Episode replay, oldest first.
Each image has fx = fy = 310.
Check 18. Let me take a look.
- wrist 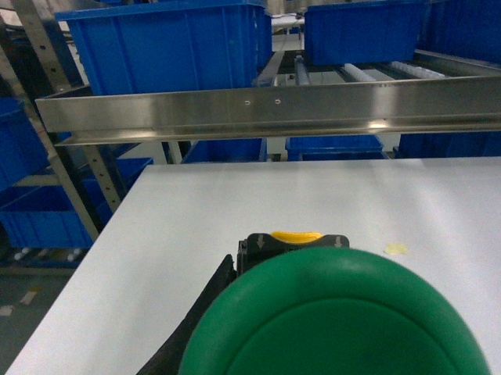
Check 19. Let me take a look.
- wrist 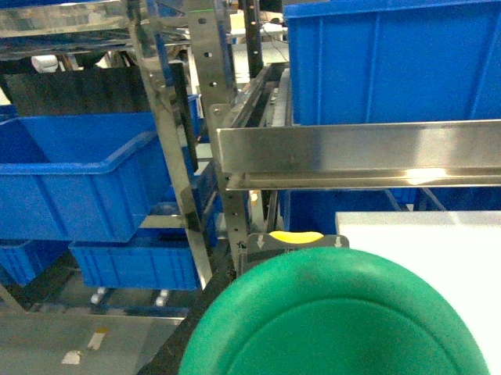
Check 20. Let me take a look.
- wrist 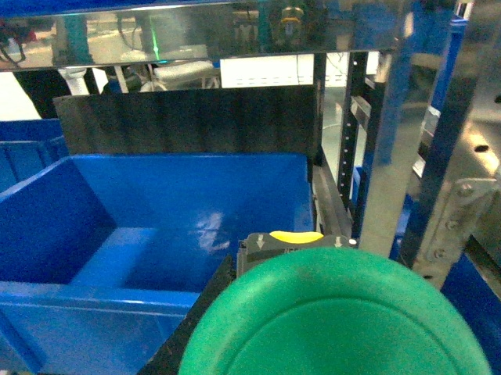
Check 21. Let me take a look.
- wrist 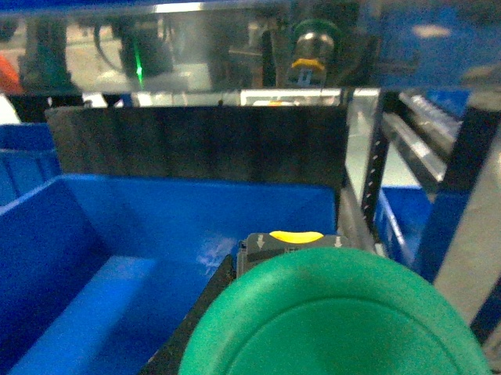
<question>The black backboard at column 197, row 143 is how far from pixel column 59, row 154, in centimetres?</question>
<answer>26.0 cm.</answer>
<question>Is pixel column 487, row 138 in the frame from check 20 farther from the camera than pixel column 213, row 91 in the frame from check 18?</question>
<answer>No.</answer>
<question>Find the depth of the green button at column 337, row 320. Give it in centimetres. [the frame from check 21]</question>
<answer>7.5 cm.</answer>
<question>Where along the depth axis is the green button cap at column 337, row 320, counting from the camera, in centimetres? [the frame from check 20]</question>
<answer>6.4 cm.</answer>
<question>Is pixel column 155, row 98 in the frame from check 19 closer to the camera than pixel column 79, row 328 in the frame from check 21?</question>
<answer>No.</answer>
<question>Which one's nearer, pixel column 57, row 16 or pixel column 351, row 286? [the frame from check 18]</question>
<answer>Pixel column 351, row 286.</answer>
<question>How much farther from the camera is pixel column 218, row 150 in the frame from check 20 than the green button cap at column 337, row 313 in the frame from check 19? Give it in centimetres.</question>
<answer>50.5 cm.</answer>
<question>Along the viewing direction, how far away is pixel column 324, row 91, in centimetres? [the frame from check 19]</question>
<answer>44.4 cm.</answer>
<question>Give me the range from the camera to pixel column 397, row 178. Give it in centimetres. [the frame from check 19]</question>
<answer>45.6 cm.</answer>
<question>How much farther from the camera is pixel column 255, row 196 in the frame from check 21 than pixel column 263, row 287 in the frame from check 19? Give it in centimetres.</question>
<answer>40.2 cm.</answer>
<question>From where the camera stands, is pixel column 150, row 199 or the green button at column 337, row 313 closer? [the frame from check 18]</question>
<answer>The green button at column 337, row 313.</answer>
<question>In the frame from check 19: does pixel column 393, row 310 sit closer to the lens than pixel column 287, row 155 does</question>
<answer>Yes.</answer>
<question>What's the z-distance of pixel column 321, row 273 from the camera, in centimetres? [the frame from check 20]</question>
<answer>6.8 cm.</answer>
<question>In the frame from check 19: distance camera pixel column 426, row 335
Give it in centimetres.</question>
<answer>7.9 cm.</answer>
